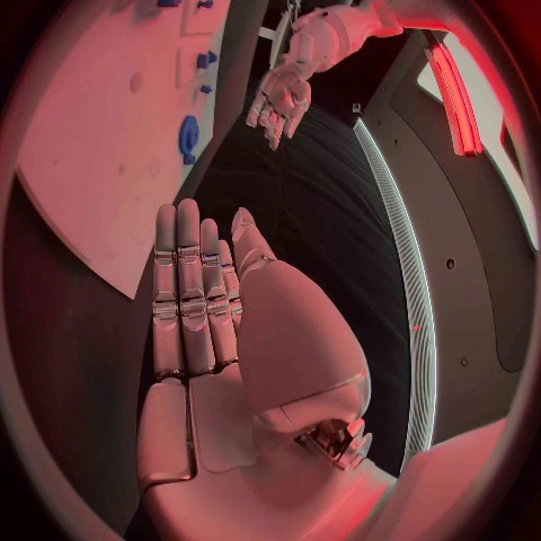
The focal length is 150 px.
i need the depth for the gear at <188, 139>
(Unit: centimetres)
The gear at <188, 139> is at a depth of 22.7 centimeters.

What is the distance between the camera and the spot at <345, 150>? (Unit: centimetres)
The camera sees the spot at <345, 150> at a depth of 158.4 centimeters.

What's the distance from my viewpoint to the spot at <295, 165>? (Unit: centimetres)
The range from the camera to the spot at <295, 165> is 103.9 centimeters.

